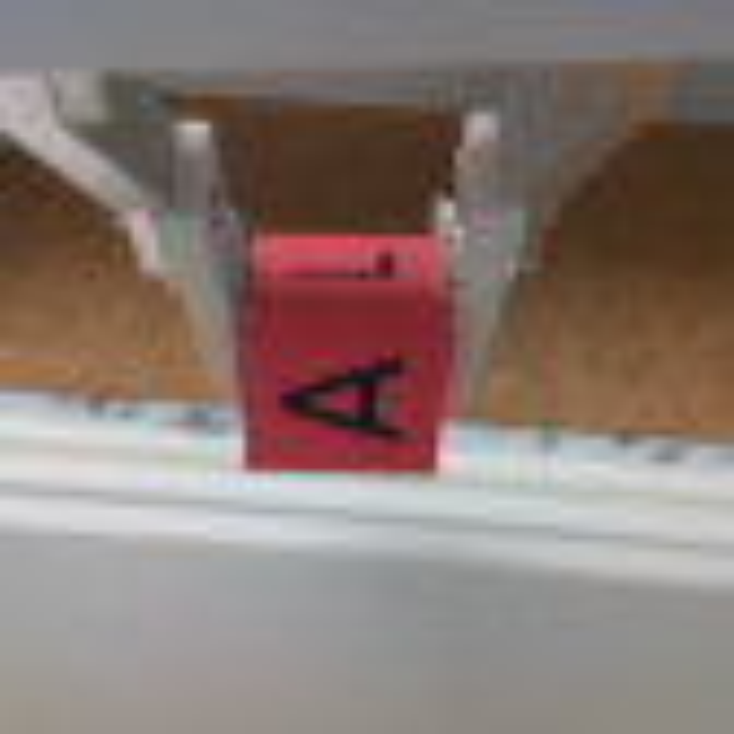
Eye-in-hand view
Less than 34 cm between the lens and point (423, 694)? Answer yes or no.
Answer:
yes
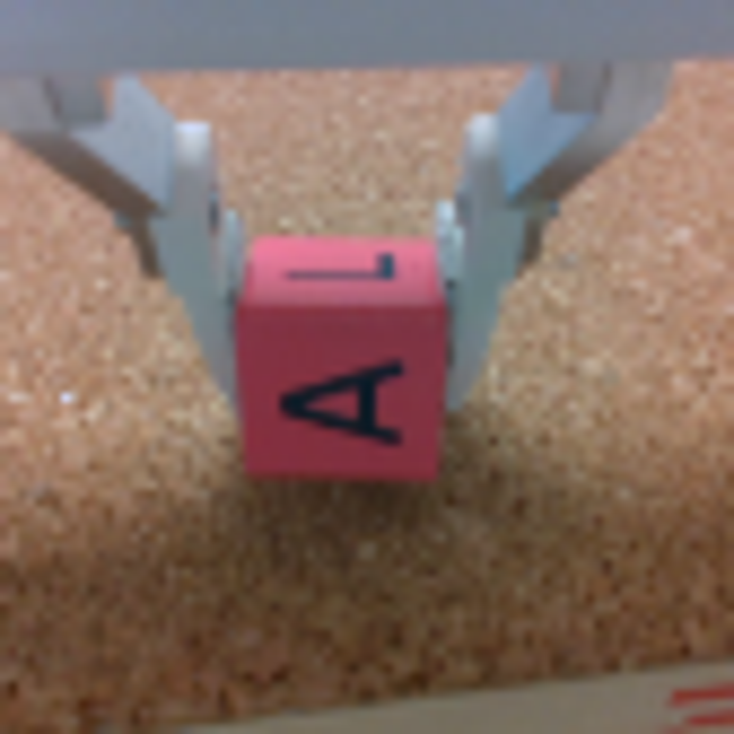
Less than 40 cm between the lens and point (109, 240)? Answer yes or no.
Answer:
yes
